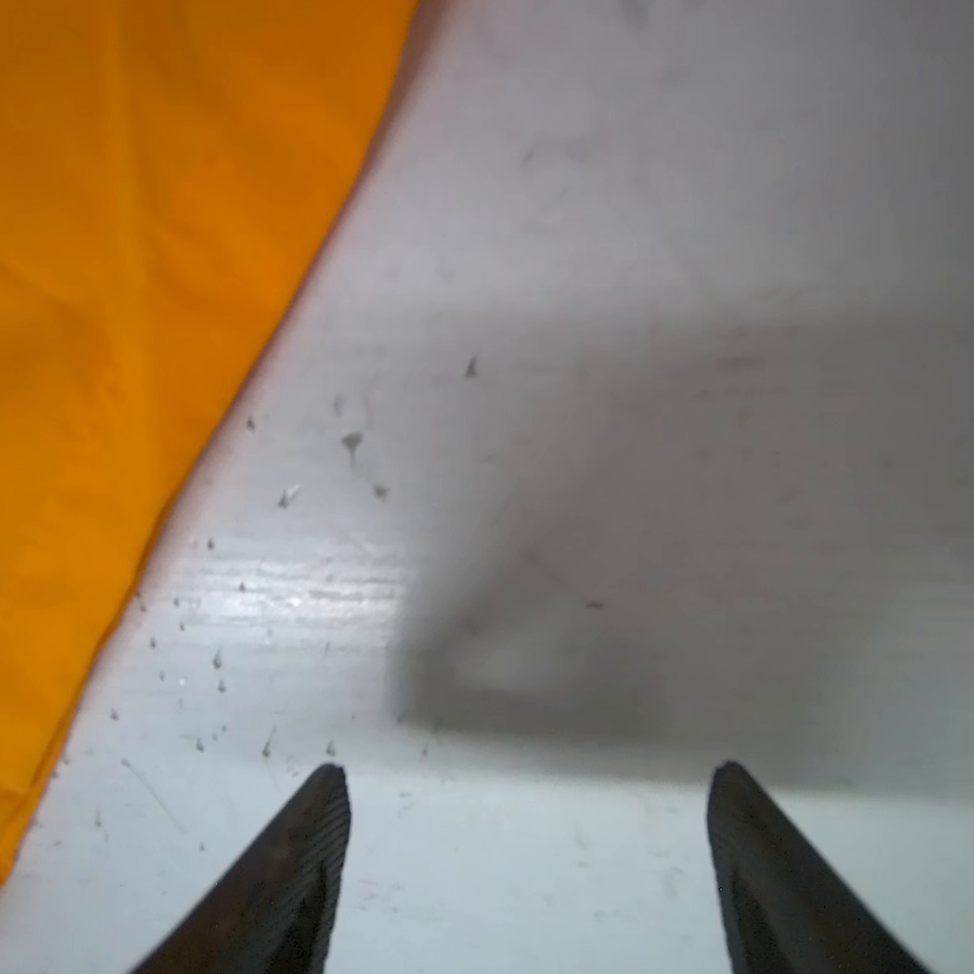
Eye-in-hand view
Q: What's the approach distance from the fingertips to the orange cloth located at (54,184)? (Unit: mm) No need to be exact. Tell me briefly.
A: Around 32 mm to go.
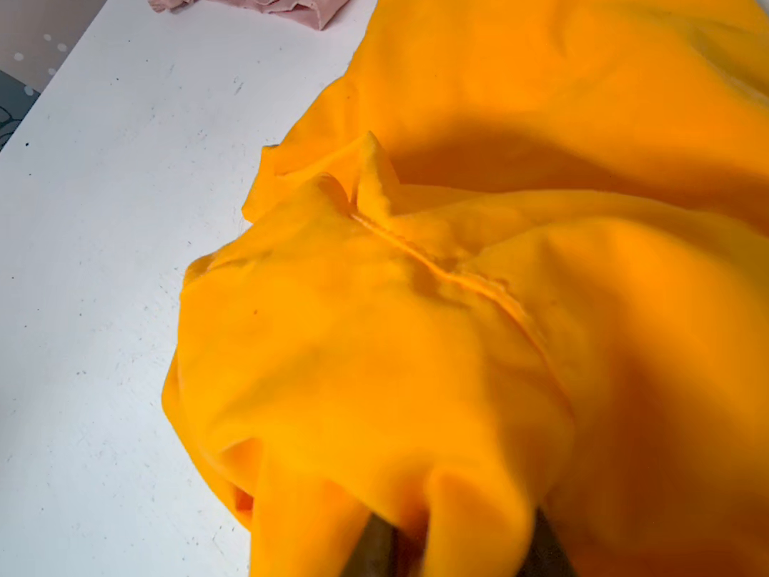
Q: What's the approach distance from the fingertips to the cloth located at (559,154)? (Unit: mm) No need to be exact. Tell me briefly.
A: Around 143 mm to go.
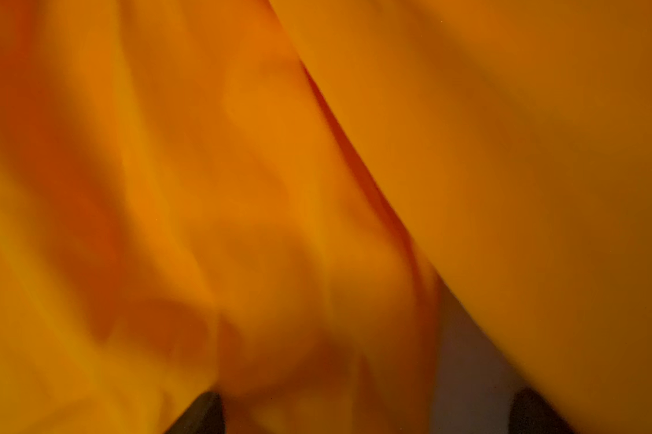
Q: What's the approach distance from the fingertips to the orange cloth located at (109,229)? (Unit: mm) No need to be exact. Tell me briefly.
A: Around 26 mm to go.
